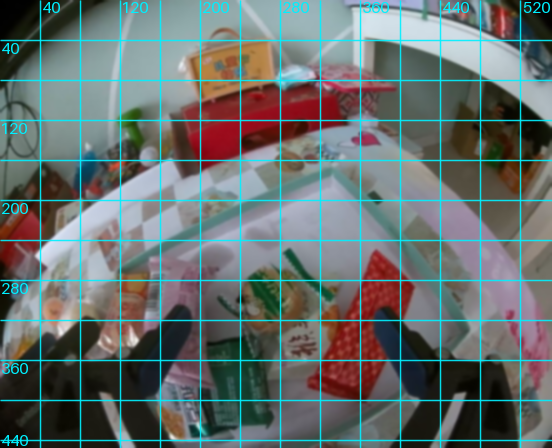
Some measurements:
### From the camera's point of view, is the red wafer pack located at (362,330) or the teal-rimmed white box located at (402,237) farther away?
the teal-rimmed white box

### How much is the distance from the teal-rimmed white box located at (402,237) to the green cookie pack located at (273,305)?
133 millimeters

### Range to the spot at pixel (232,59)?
404 millimeters

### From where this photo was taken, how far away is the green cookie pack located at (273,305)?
151 millimeters

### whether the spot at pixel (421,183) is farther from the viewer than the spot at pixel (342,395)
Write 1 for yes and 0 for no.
1

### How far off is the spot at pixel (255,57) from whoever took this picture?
419 millimeters

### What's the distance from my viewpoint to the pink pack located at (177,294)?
141 millimeters

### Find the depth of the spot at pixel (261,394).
122 millimeters

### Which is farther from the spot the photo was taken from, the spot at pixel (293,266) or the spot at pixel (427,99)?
the spot at pixel (427,99)

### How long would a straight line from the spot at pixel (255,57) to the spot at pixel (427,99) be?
983 millimeters

